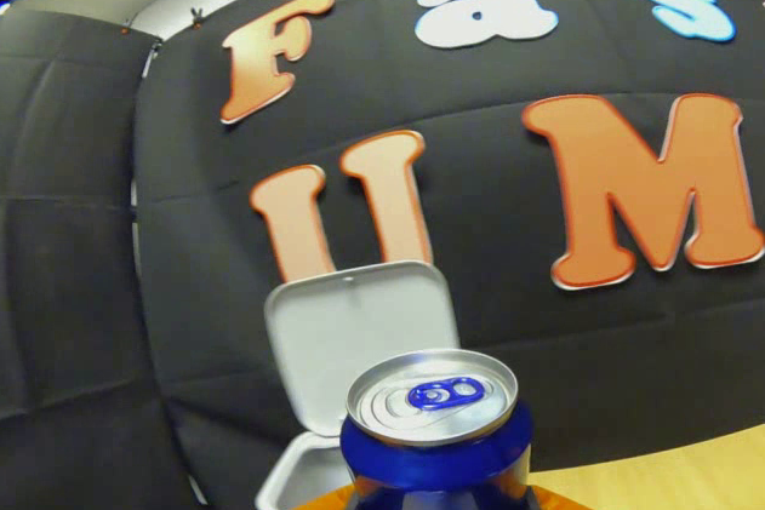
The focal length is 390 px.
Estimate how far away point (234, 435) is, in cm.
70.5
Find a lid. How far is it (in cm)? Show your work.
Position in the image: (359, 315)
Endpoints: (278, 367), (455, 325)
Size in pixels = √((455 - 278)² + (367 - 325)²) = 182 px
Physical size ≈ 22.0 cm
Depth = focal length × physical size / size in pixels = 390 × 22.0 / 182 = 47.1 cm
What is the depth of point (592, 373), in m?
0.599
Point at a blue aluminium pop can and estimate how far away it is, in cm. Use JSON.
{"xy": [434, 433], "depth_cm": 9.5}
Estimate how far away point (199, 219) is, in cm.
67.7
